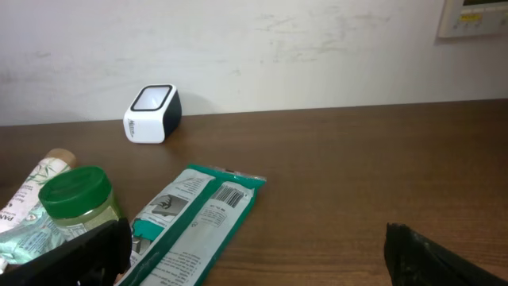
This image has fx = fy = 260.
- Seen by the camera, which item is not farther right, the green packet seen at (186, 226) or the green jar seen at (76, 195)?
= the green jar
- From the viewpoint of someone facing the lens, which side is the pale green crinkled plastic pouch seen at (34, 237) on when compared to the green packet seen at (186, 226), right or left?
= right
